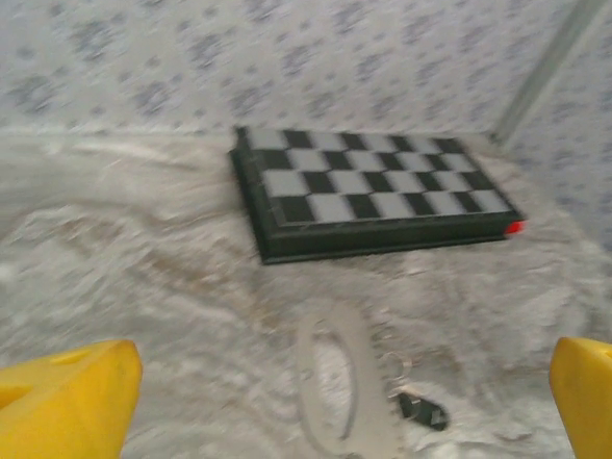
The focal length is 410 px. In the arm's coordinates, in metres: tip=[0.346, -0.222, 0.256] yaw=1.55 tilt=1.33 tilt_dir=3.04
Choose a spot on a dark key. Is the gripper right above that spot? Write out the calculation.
Dark key: at (422, 412)
Going straight down, the gripper lands: below the image
Offset right in the image ≈ 0.148 m
Offset up in the image ≈ 0.106 m
Image right, in the arm's axes = (cos(yaw), sin(yaw)) = (cos(1.55), sin(1.55)) = (0.021, 1.000)
Image up, in the arm's axes = (-sin(yaw), cos(yaw)) = (-1.000, 0.021)
Move = offset right × image right + offset up × image up = 0.148 × (0.021, 1.000) + 0.106 × (-1.000, 0.021) = (-0.103, 0.150) m
Goal = tip + move = (0.346, -0.222) + (-0.103, 0.150) = (0.243, -0.072) m
Length of the move = √((-0.103)² + 0.150²) = 0.182 m
Lined up (within 0.02 m)? 0.182 ≥ 0.02, so no
